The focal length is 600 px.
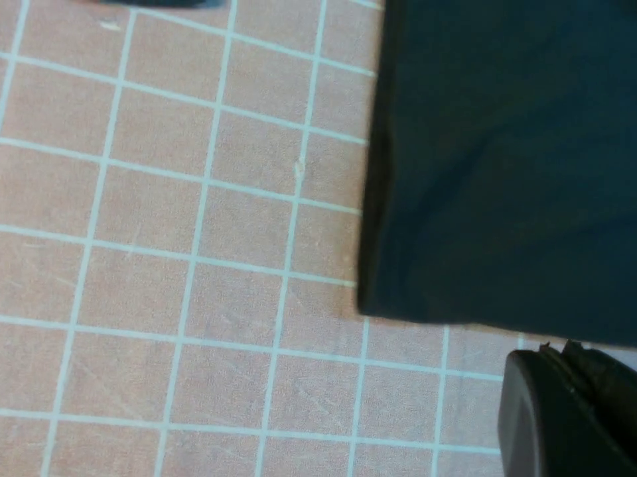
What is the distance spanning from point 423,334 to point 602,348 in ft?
0.40

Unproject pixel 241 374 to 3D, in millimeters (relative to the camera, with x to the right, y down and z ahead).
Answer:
(-39, 69, 301)

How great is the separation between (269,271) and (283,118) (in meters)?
0.08

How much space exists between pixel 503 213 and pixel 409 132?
0.07m

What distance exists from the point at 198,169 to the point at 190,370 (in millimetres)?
101

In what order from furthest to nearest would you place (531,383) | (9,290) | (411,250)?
(411,250) > (9,290) > (531,383)

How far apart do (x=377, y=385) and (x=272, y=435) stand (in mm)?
63

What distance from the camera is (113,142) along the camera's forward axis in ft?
0.97

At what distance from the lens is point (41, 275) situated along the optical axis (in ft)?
0.92

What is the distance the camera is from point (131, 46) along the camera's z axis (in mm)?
303

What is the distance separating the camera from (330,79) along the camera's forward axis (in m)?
0.33

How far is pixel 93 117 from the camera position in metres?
0.29

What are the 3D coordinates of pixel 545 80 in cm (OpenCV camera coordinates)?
(14.1, -9.8, 37.3)

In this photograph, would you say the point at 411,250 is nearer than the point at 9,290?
No

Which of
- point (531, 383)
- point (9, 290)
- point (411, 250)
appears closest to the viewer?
point (531, 383)

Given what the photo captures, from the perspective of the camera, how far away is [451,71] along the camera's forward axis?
35.5 cm

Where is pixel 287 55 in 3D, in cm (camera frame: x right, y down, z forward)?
(-1.7, -9.9, 32.7)

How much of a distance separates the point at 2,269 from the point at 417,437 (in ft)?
0.73

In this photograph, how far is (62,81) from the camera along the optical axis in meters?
0.29

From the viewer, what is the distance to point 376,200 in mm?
333

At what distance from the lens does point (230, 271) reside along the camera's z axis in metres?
0.30

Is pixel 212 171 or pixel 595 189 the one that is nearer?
pixel 212 171

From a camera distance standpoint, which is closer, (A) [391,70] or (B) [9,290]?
(B) [9,290]
